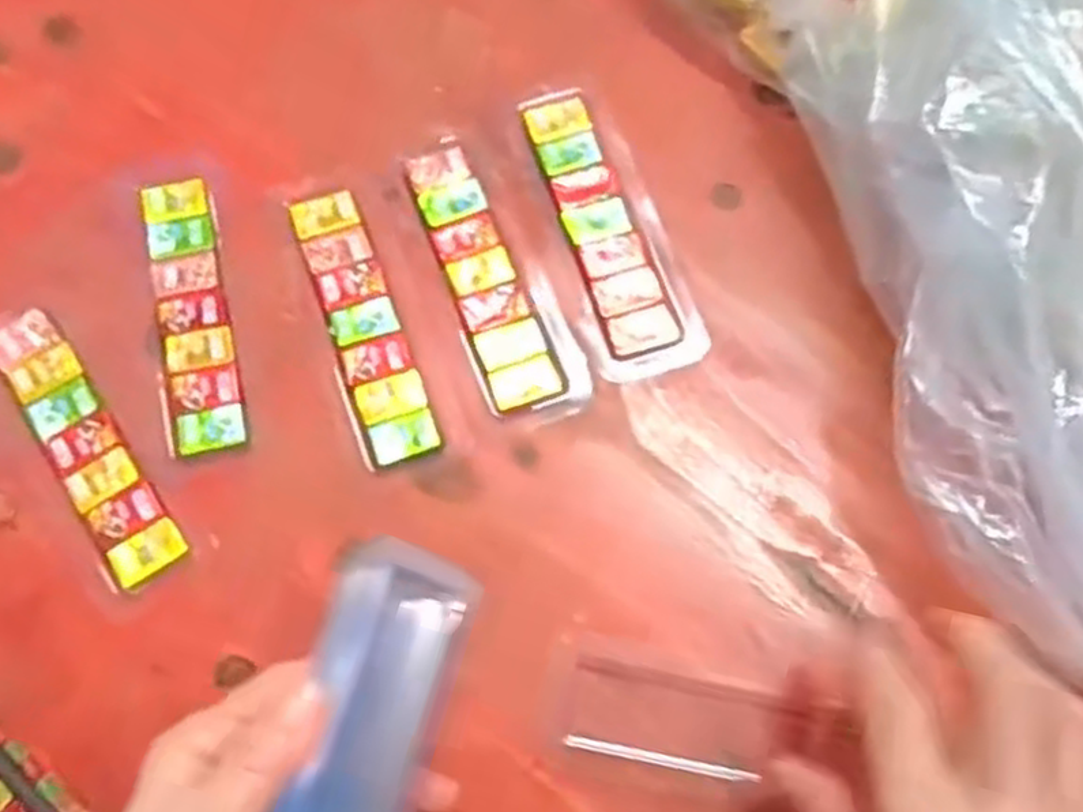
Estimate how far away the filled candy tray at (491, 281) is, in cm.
39.1
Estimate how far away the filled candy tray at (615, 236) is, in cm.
39.7
